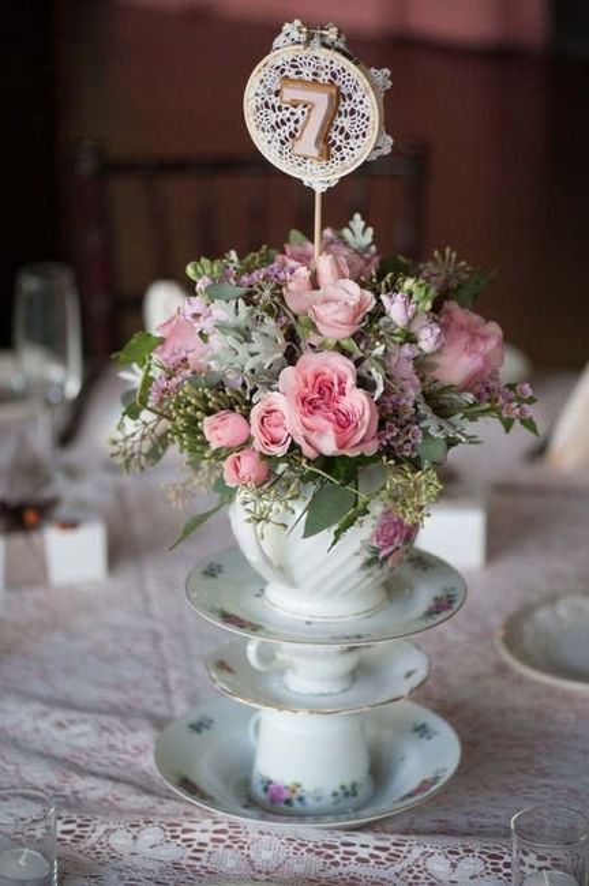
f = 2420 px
Q: Estimate how far from the lens the wooden dowel stick located at 318,225 is.
A: Approximately 1.60 meters
Q: How far does the tiered teacup stand located at 314,704 lie from the point of view of this shot?
A: Approximately 1.65 meters
Q: Estimate the true distance between the white teacup located at 310,762 and the wine glass located at 48,333.
A: Approximately 0.86 meters
